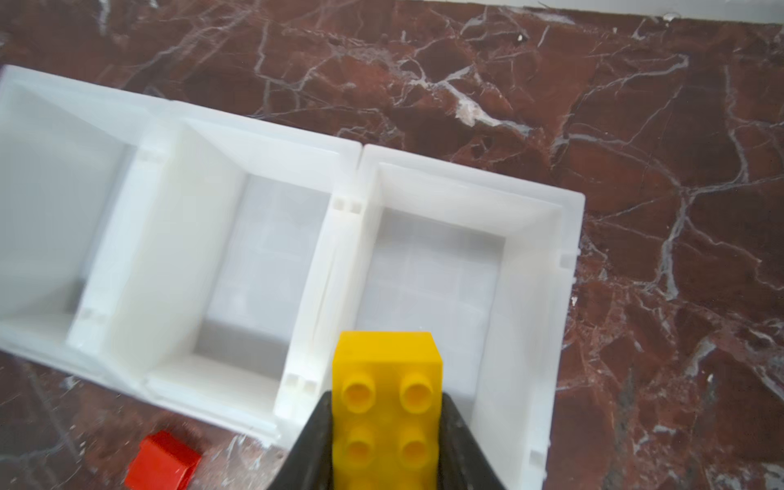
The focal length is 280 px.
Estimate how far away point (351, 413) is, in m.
0.075
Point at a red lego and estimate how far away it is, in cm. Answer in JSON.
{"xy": [164, 465], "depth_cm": 20.0}
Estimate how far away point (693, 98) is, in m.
0.227
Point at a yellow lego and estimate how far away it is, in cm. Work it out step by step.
Location: (388, 366)
Opposite edges: (332, 410), (440, 411)
Span in pixels = √((440 − 332)² + (411 − 410)²) = 108 px
Real span ≈ 3.0 cm
Distance from the camera = focal length × real span / span in pixels = 280 × 3.0 / 108 = 7.8 cm
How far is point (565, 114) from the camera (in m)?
0.232
